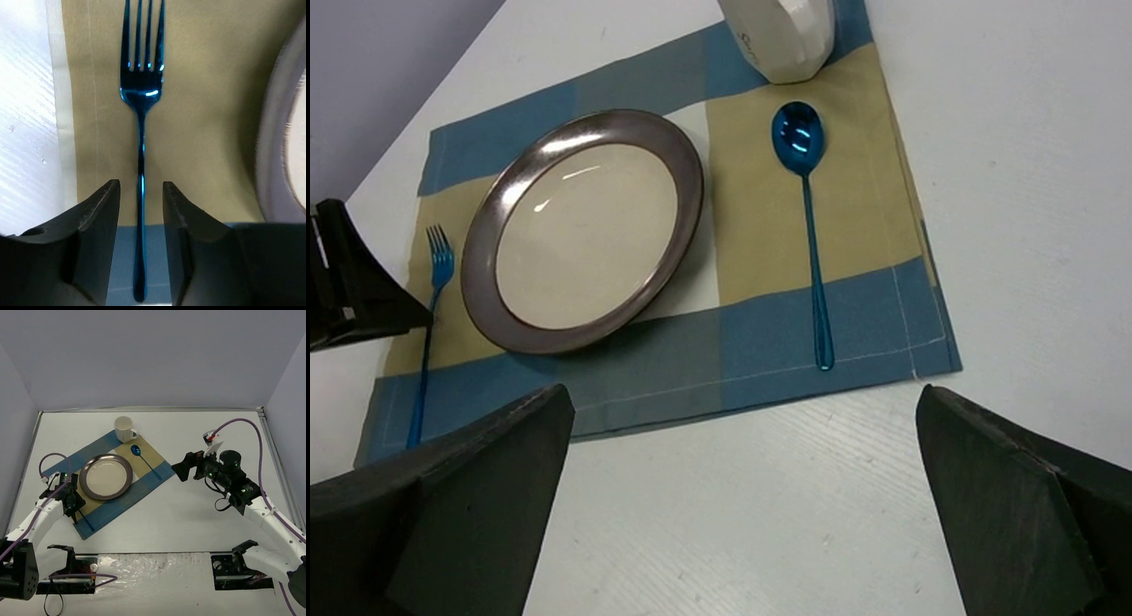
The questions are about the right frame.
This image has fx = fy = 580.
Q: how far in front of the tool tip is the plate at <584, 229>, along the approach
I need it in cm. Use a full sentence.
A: The approach-axis offset between the TCP and the plate at <584, 229> is 28.4 cm.
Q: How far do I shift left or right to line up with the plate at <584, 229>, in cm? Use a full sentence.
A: To line the gripper up with the plate at <584, 229>, it needs to move 13.1 cm left.
